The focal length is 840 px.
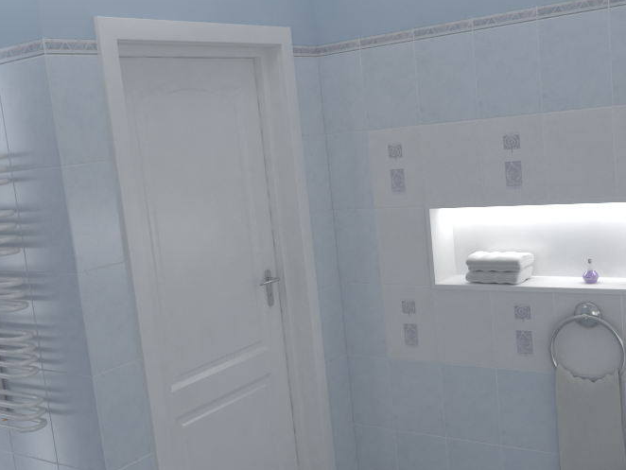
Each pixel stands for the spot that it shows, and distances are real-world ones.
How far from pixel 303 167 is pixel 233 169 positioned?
1.06 ft

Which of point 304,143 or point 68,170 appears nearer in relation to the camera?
point 68,170

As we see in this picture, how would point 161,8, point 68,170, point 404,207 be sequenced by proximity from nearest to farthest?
point 68,170
point 161,8
point 404,207

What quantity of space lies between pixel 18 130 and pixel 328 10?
1.51 metres

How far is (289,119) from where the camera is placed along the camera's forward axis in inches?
136

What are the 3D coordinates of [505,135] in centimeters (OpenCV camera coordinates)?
(73, -38, 323)

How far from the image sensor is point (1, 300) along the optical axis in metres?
2.62

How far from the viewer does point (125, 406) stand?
108 inches

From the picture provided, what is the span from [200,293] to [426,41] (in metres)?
1.33

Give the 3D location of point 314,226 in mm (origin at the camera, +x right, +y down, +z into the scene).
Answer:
(6, -36, 3623)

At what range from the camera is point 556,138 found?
3.12 m

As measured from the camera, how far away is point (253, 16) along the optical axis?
10.9ft

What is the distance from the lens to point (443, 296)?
349 centimetres

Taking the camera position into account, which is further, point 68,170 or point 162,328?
point 162,328

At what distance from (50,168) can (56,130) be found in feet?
0.40

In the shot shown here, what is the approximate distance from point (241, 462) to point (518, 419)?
1.14 meters

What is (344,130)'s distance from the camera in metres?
3.64

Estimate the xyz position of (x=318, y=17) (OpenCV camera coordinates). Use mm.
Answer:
(21, -930, 3624)

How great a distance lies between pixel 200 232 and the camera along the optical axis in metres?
3.21

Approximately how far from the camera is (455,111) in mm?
3331

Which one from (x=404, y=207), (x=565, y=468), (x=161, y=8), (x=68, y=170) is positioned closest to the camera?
(x=68, y=170)

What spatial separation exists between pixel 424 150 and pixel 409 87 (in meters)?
0.26

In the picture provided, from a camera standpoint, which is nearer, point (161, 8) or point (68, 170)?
point (68, 170)
